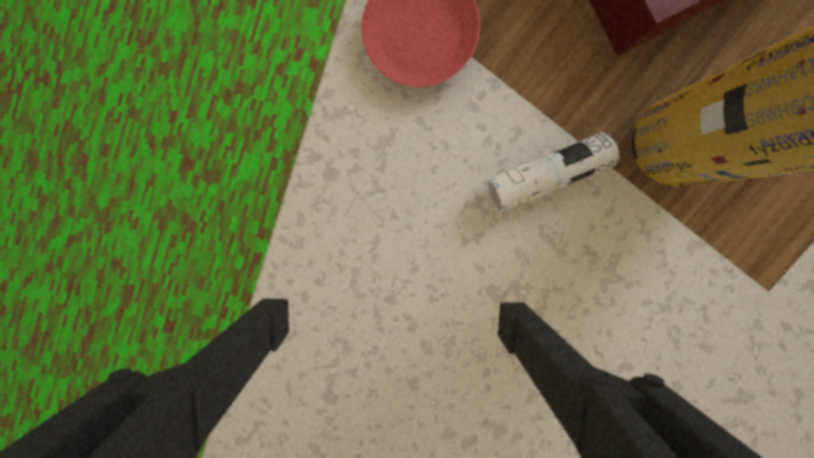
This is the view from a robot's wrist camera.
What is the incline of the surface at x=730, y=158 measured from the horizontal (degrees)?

About 90 deg.

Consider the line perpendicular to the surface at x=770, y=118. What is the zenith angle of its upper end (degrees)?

About 90 deg.

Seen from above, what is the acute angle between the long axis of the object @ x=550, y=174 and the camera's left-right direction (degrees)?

About 22 deg.

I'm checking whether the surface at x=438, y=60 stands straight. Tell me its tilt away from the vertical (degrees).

About 89 deg.

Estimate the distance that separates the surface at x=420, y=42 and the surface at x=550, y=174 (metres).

About 0.11 meters.

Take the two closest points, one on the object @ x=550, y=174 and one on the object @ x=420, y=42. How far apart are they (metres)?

About 0.06 meters.

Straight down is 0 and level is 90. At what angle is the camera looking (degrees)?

About 4 deg.

